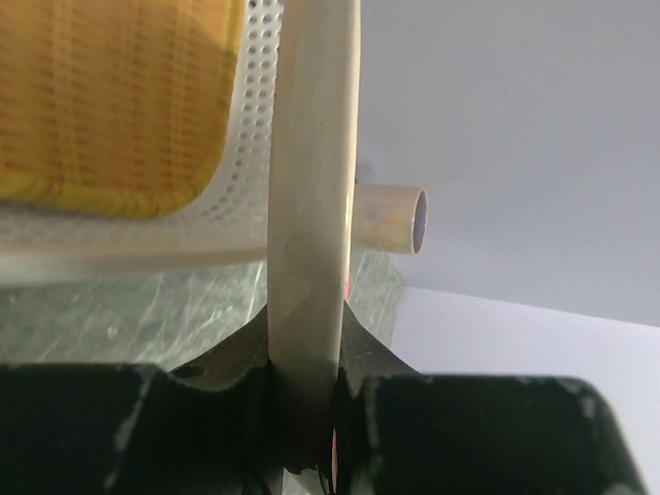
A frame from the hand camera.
Measured in 3D, the distance from point (300, 332) to point (44, 83) is 168 millimeters.
Seen from the camera, point (651, 167) lies at a depth of 397 millimeters.
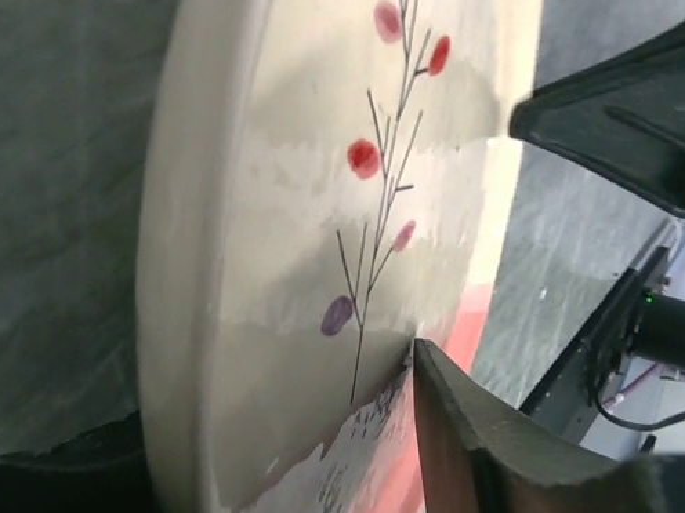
Measured in 3D, the distance from point (54, 229) to point (631, 113) is 197 millimeters.
Seen from the camera, point (421, 192) lies at a depth of 146 millimeters.
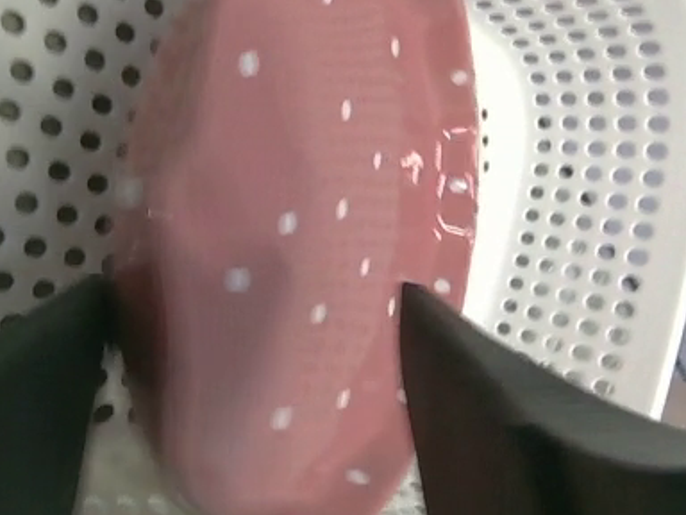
Measured in 3D, the distance from point (540, 469) to point (624, 356) is 258 millimeters.
Seen from the camera, point (545, 122) lies at a depth of 328 millimeters.
